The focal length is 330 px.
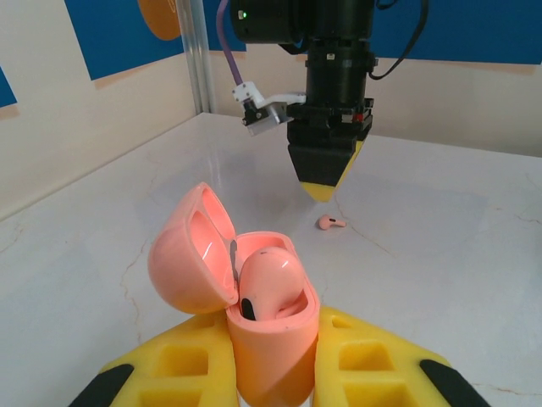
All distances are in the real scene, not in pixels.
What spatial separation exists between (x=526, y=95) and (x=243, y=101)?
1.623 feet

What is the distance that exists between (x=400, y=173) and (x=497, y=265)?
0.657 ft

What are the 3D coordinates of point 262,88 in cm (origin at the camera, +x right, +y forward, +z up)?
(-2.2, 74.3, 25.2)

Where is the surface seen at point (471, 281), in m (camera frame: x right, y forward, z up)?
(0.194, 0.322, -0.078)

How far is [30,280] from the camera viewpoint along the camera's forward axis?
353mm

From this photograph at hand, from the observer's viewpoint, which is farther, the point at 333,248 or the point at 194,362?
the point at 333,248

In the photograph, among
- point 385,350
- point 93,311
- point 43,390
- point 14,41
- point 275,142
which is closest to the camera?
point 385,350

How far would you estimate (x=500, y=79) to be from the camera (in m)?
0.543

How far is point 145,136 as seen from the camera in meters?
0.685

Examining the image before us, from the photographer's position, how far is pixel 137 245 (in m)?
0.392

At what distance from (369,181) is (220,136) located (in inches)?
12.18

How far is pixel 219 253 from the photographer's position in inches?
3.42

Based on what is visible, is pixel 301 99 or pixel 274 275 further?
pixel 301 99

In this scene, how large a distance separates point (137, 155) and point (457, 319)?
0.545 meters

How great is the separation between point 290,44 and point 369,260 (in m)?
0.233

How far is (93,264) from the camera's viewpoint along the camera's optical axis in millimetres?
368

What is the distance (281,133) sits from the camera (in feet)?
2.143

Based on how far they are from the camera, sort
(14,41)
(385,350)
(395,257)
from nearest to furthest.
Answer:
1. (385,350)
2. (395,257)
3. (14,41)

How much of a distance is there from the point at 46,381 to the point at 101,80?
0.485 meters

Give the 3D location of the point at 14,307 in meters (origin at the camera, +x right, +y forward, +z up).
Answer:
(-0.252, 0.323, -0.103)

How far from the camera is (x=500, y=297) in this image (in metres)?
0.305

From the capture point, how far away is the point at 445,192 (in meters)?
0.453
